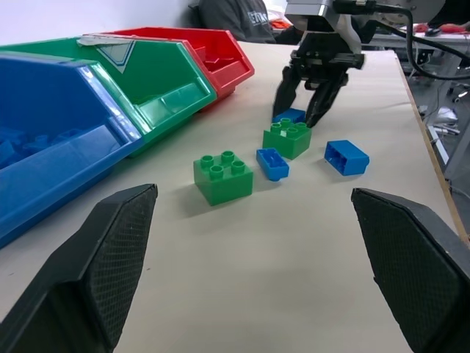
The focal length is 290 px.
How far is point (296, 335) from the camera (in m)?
0.115
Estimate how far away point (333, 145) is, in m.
0.239
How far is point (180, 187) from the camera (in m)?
0.214
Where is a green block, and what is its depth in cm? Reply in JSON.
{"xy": [222, 176], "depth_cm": 19.1}
